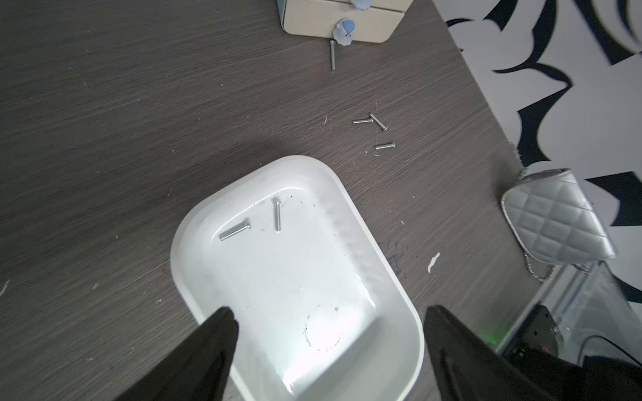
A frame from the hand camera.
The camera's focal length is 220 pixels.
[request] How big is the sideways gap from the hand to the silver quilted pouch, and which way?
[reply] Right by 0.36 m
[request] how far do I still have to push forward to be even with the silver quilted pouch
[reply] 0.22 m
